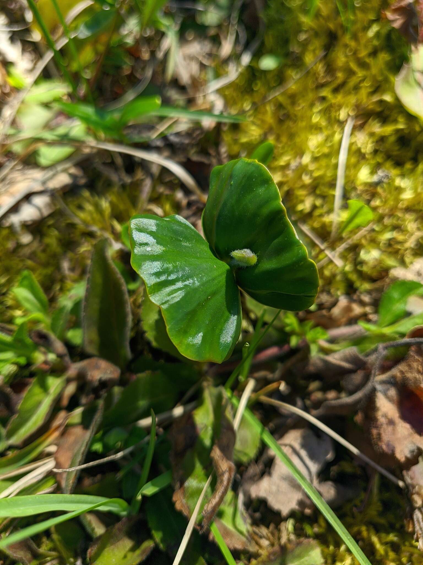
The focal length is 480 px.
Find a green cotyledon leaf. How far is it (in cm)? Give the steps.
Pixel: (257, 236)
Edges: (220, 167), (297, 310)
Size in pixels = sqrt((297 - 220)**2 + (310 - 167)**2) = 162 px
True size ~ 3.7 cm
Distance from the camera = focal length * true size / size in pixels = 480 * 3.7 / 162 = 11.0 cm
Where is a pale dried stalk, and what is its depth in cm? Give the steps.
Pixel: (334, 437)
Edges: (262, 396), (405, 484)
Size in pixels = sqrt((405 - 262)**2 + (484 - 396)**2) = 168 px
True size ~ 4.8 cm
Distance from the camera = focal length * true size / size in pixels = 480 * 4.8 / 168 = 13.7 cm
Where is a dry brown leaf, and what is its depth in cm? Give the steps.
Pixel: (308, 465)
Edges: (269, 507), (331, 440)
Size in pixels = sqrt((331 - 269)**2 + (507 - 440)**2) = 91 px
True size ~ 2.7 cm
Distance from the camera = focal length * true size / size in pixels = 480 * 2.7 / 91 = 14.2 cm
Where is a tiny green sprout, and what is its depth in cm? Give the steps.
Pixel: (222, 262)
Edges: (166, 330), (279, 194)
Size in pixels = sqrt((279 - 166)**2 + (330 - 194)**2) = 177 px
True size ~ 4.0 cm
Distance from the camera = focal length * true size / size in pixels = 480 * 4.0 / 177 = 10.8 cm
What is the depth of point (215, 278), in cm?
11.2
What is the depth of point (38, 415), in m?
0.140
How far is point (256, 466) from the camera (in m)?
0.143
